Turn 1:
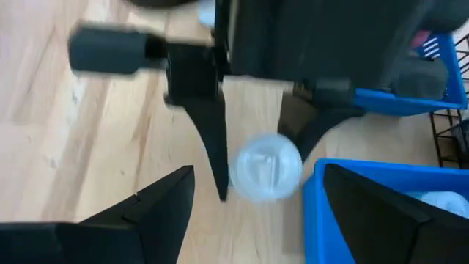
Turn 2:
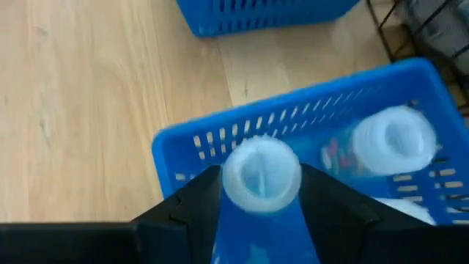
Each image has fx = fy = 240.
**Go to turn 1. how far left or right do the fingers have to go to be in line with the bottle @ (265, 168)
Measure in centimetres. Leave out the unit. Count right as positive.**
+0.2

